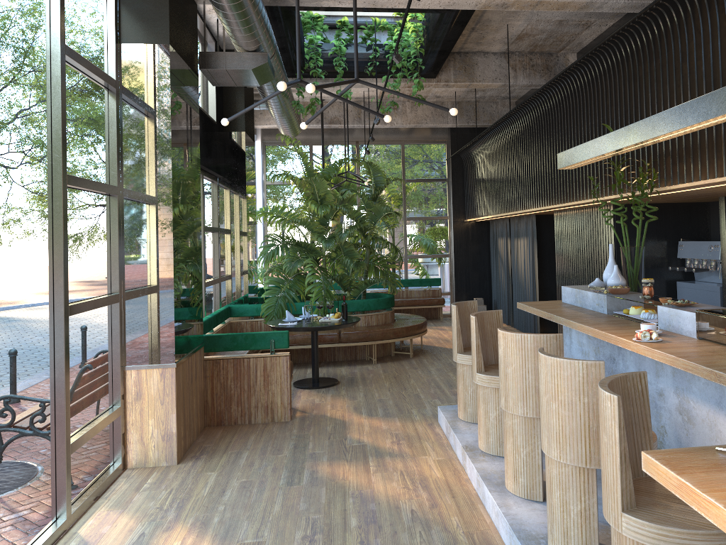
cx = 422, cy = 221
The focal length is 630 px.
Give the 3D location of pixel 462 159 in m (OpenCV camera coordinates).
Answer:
(0.84, -1.34, 13.41)

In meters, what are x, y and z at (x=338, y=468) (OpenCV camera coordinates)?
(-0.63, 1.83, 4.68)

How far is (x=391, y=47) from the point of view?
8.65 meters

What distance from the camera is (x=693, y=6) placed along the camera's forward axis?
4716mm

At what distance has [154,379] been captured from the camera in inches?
191

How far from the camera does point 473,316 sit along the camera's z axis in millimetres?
4568

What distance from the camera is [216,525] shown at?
3.79 metres

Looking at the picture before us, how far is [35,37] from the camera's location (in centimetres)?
366

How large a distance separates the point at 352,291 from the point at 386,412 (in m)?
3.55

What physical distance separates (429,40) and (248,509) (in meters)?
5.42

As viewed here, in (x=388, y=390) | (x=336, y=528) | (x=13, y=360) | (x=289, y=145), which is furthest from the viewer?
(x=289, y=145)

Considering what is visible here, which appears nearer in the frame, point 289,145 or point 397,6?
point 397,6

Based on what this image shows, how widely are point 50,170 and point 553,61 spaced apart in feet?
24.4

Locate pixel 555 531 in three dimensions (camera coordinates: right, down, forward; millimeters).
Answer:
(631, 1468, 2986)

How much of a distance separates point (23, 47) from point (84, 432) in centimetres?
242

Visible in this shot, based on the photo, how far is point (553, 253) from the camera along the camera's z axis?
1041 cm

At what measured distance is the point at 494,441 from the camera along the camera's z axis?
443 centimetres

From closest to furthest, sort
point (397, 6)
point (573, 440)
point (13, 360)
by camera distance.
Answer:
1. point (573, 440)
2. point (13, 360)
3. point (397, 6)

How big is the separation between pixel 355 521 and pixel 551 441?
1.52 metres

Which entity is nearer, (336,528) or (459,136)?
(336,528)

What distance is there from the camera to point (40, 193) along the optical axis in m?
3.67

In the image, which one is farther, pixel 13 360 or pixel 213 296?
pixel 213 296

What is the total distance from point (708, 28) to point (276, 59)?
4.16 meters
